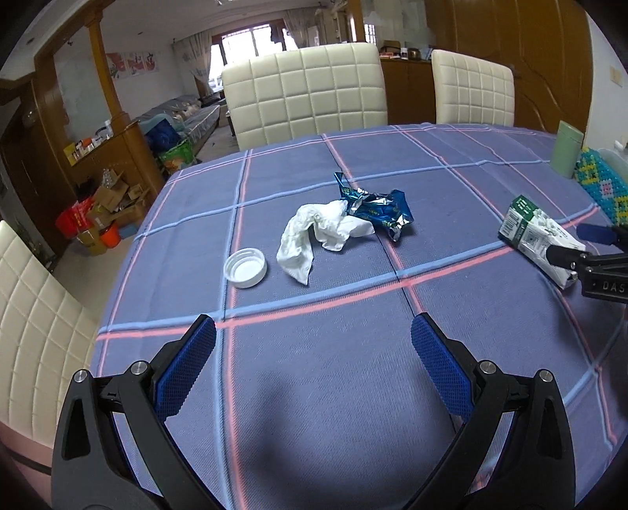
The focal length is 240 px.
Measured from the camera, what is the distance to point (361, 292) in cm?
18.8

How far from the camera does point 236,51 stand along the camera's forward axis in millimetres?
3828

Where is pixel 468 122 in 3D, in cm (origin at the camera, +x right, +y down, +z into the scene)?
(50.8, -42.6, 58.9)

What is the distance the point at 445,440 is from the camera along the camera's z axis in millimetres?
98

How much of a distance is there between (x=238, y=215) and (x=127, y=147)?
2.036m

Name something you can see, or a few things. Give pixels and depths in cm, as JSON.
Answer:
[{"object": "white lid", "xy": [245, 269], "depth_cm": 21.2}, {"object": "blue foil wrapper", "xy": [379, 210], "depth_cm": 22.0}, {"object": "crumpled white tissue", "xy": [318, 235], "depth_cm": 21.8}]

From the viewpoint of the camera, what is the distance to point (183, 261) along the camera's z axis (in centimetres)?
24.2

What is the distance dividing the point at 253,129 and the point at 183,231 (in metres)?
0.360

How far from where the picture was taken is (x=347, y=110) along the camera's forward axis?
20.60 inches

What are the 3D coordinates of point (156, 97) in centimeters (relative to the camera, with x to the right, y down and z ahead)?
(-275.6, -271.1, 293.4)

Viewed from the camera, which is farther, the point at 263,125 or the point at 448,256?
the point at 263,125

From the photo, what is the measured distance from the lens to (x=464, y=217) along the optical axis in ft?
0.753

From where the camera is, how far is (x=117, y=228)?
1669 mm

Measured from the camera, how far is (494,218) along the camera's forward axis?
0.222m

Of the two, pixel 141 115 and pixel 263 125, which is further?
pixel 141 115

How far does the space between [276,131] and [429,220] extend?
0.453 metres

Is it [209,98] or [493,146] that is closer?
[493,146]

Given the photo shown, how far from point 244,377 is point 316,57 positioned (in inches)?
24.57
